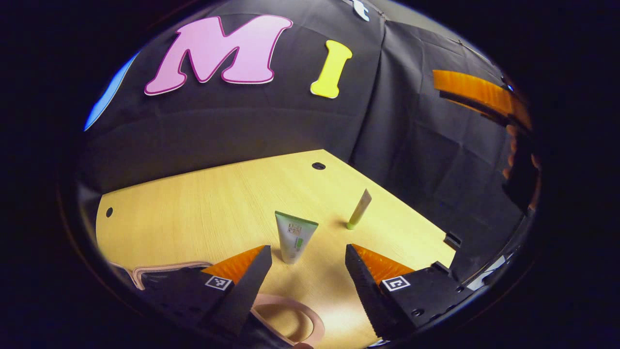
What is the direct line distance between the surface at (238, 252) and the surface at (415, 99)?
955 millimeters.

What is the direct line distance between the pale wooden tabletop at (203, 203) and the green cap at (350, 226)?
390 millimeters.

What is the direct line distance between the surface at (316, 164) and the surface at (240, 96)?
401 millimeters.

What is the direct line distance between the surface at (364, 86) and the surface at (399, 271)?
750 millimeters.

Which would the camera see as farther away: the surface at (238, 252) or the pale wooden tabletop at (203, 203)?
The pale wooden tabletop at (203, 203).

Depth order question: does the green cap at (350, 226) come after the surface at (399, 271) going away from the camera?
Yes.

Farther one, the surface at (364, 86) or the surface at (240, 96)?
The surface at (364, 86).

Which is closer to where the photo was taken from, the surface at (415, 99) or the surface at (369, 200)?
The surface at (369, 200).

